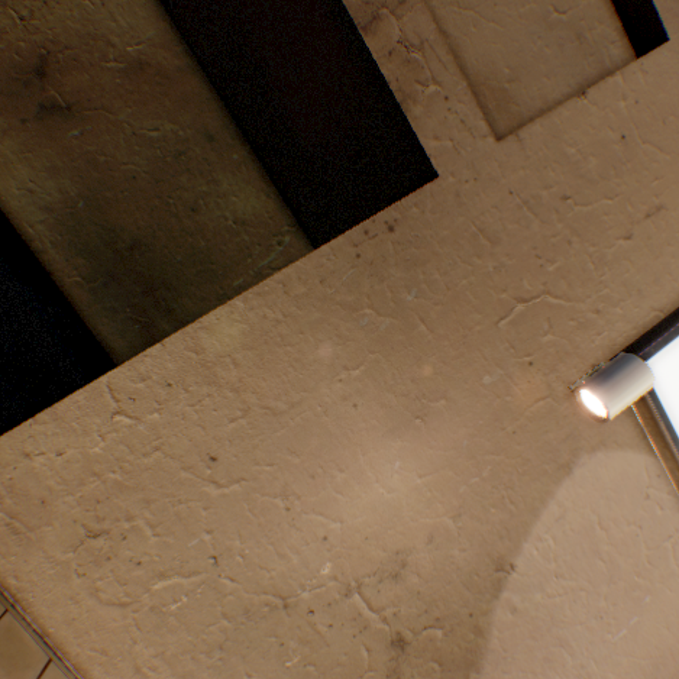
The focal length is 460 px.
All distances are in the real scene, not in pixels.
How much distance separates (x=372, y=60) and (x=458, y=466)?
2597mm

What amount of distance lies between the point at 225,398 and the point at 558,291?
7.51 ft

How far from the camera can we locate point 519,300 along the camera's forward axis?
3032 millimetres

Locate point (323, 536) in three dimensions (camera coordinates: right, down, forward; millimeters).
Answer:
(-86, 1209, 2795)

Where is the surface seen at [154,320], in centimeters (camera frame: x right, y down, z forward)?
(-260, -24, 693)

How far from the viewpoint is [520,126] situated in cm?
336

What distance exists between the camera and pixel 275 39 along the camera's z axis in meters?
4.08

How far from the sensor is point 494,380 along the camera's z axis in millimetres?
2995

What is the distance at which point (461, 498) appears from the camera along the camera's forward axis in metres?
2.94

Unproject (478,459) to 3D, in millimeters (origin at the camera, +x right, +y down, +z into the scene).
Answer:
(934, 805, 2969)

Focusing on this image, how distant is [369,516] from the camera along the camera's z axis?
284cm

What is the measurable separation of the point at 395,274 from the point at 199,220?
4.95m

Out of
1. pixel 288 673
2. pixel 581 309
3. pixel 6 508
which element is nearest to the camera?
pixel 6 508

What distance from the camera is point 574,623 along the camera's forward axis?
3.08m

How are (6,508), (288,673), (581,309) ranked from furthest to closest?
(581,309) > (288,673) > (6,508)

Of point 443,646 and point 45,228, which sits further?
point 45,228

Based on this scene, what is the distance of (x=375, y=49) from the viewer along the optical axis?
2.89 metres

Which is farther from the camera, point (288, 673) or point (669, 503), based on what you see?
point (669, 503)

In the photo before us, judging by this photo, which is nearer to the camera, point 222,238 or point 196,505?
point 196,505

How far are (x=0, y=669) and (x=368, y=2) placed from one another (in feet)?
13.1

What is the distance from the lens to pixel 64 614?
2.56 meters

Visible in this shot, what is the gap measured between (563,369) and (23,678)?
3.45m

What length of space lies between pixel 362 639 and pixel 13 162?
7198 millimetres
